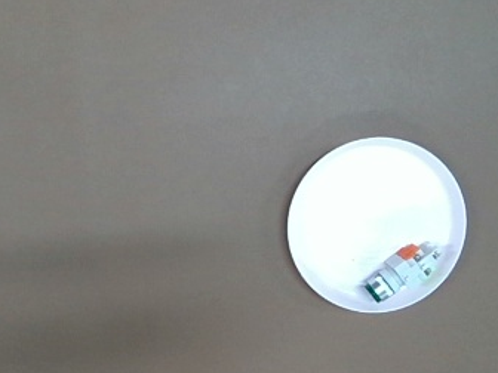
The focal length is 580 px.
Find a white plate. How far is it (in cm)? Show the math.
Location: (381, 194)
Endpoints: (288, 224), (466, 224)
Span in pixels = 466 - 288 = 178 px
Real span ~ 18.5 cm
Distance = focal length * real span / span in pixels = 580 * 18.5 / 178 = 60.3 cm
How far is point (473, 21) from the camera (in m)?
0.575
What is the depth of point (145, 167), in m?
0.614
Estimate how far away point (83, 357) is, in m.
0.651
